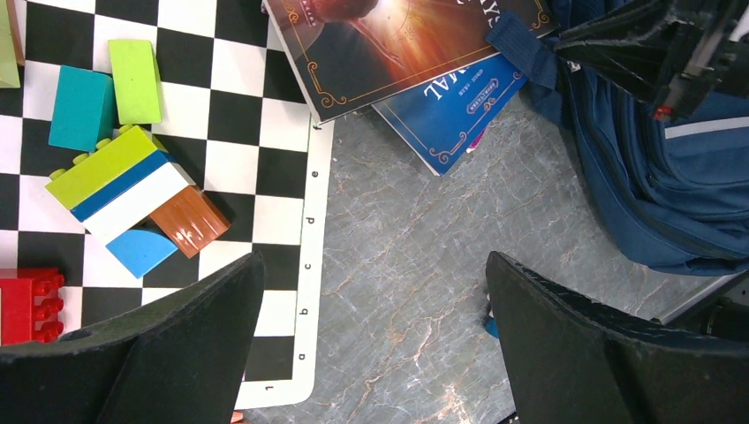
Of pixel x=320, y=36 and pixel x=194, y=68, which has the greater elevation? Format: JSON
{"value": "pixel x=320, y=36"}
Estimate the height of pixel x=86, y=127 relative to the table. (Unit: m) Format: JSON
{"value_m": 0.026}
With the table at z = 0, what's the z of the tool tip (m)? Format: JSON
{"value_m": 0.168}
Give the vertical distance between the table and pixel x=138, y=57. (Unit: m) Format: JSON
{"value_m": 0.017}
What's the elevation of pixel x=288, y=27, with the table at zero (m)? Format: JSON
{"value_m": 0.047}
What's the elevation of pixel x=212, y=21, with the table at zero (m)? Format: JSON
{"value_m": 0.000}
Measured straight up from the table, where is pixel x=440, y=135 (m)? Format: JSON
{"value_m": 0.034}
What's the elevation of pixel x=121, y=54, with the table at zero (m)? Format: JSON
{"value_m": 0.017}
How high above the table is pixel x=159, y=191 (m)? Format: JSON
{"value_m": 0.033}
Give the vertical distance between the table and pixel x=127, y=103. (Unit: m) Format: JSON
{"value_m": 0.017}
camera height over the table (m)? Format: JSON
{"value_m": 0.310}
